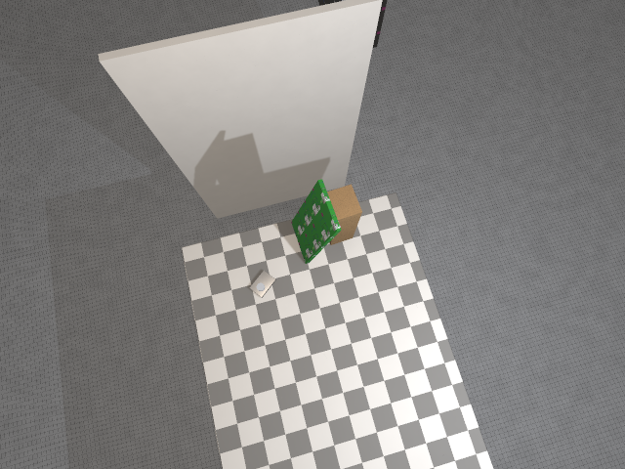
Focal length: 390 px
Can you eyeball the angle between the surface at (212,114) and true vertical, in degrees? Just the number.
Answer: 0
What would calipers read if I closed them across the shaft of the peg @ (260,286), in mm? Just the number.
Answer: 21
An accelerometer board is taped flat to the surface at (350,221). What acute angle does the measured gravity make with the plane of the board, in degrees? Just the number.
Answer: 0
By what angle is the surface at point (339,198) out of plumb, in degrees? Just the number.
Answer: 90
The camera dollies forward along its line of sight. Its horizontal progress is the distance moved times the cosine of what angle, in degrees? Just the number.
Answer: 74
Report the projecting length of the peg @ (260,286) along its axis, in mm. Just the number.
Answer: 10
